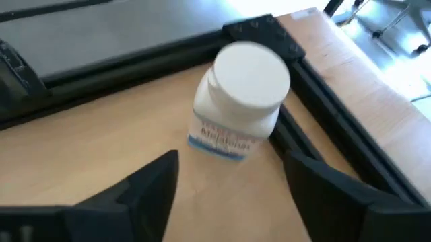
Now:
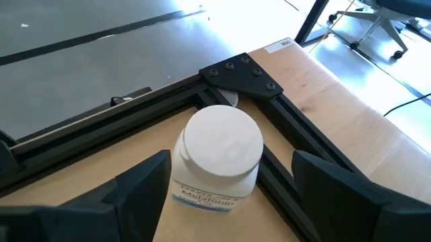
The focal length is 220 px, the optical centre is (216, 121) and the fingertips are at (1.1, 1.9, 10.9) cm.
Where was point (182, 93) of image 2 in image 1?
[203, 47]
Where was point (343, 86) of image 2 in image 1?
[364, 61]
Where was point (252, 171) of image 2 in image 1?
[274, 112]
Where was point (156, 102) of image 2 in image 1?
[175, 52]
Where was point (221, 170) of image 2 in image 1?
[247, 100]
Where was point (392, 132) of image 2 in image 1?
[410, 112]
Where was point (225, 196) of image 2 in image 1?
[243, 135]
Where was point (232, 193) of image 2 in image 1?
[251, 132]
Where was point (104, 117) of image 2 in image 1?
[122, 60]
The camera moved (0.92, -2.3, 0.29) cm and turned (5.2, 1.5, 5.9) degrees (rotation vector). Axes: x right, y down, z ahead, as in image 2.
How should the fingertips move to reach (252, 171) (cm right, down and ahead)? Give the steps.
Same point in image 1: (274, 112)
Lens distortion: small
With the camera's turn undone = (274, 112) rotated by (-5.2, -1.5, -5.9) degrees = (268, 126)
Shift in y = 126 − 171 = -45 px
Pixels from centre = 126 − 121 = 5 px
Depth = (focal length × move down − pixels from centre × move ahead) ÷ shift = (220 × (-2.3) − 5 × 0.29) ÷ (-45) = (-506 − 1.45) ÷ (-45) = -507.45 ÷ (-45) = 11.3 cm
Right of the camera = (x − centre x) × depth ÷ focal length = (252 − 216) × 11.3 ÷ 220 = 1.8 cm
Down from the camera = (y − centre y) × depth ÷ focal length = (171 − 121) × 11.3 ÷ 220 = 2.6 cm
From the fingertips = (right, down, depth) − fingertips = (1.8, 2.6, 11.3) − (1.1, 1.9, 10.9) = (0.7, 0.7, 0.4) cm
Would the fingertips close on that exact spot? yes
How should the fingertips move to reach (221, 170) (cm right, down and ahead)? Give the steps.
Same point in image 1: (247, 100)
Lens distortion: small
With the camera's turn undone = (247, 100) rotated by (-5.2, -1.5, -5.9) degrees = (240, 117)
Shift in y = 117 − 170 = -53 px
Pixels from centre = 117 − 121 = -4 px
Depth = (focal length × move down − pixels from centre × move ahead) ÷ shift = (220 × (-2.3) − (-4) × 0.29) ÷ (-53) = (-506 − (-1.16)) ÷ (-53) = -504.84 ÷ (-53) = 9.5 cm
Right of the camera = (x − centre x) × depth ÷ focal length = (221 − 216) × 9.5 ÷ 220 = 0.2 cm
Down from the camera = (y − centre y) × depth ÷ focal length = (170 − 121) × 9.5 ÷ 220 = 2.1 cm
From the fingertips = (right, down, depth) − fingertips = (0.2, 2.1, 9.5) − (1.1, 1.9, 10.9) = (-0.9, 0.2, -1.4) cm
Would the fingertips close on that exact spot? yes
